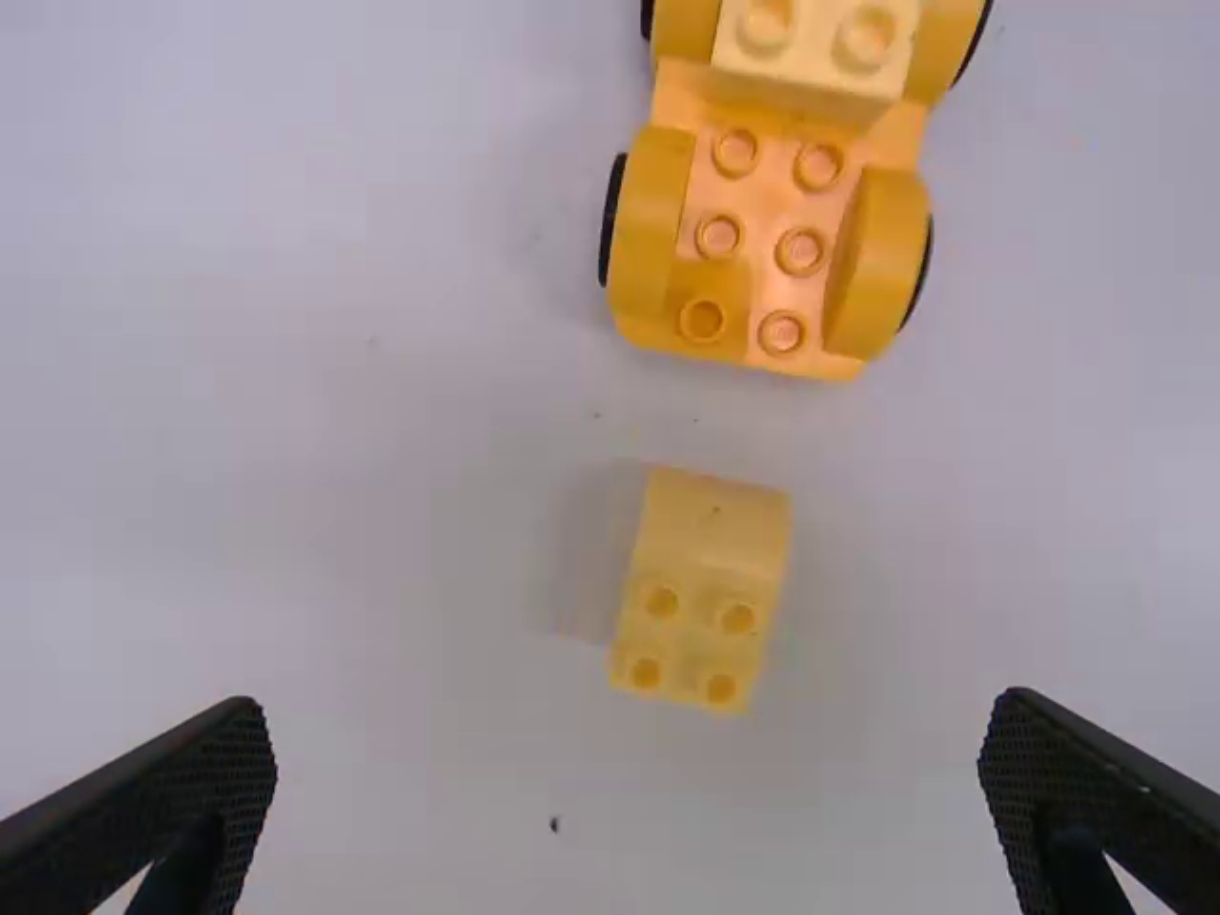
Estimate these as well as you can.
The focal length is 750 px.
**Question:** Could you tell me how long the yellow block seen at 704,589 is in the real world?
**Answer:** Estimated 0.048 m.

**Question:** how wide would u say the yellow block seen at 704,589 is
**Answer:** 0.030 m wide.

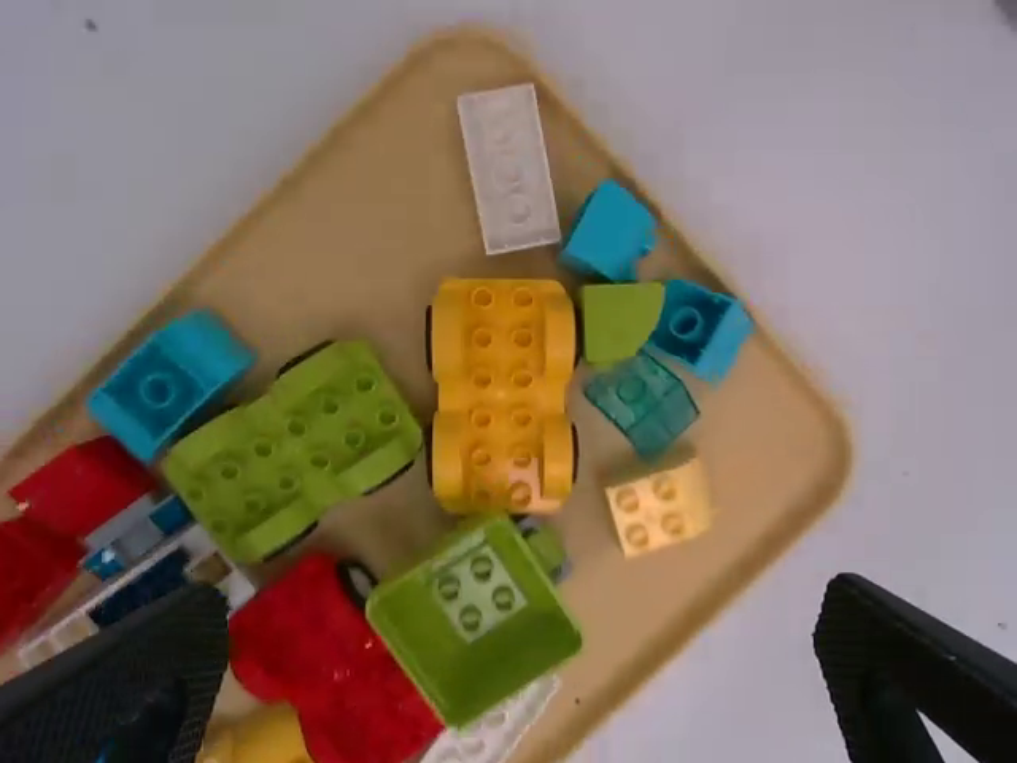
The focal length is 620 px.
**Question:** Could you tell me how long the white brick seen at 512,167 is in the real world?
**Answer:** Estimated 0.067 m.

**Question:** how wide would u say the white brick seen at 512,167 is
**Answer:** 0.033 m wide.

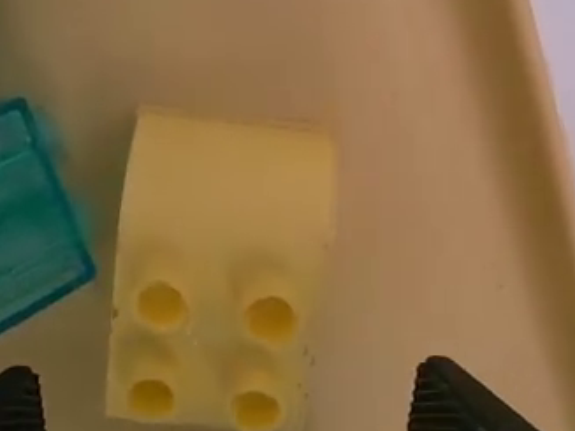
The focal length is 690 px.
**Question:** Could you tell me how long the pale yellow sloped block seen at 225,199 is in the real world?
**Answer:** Estimated 0.049 m.

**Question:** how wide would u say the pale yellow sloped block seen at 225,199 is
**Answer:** 0.032 m wide.

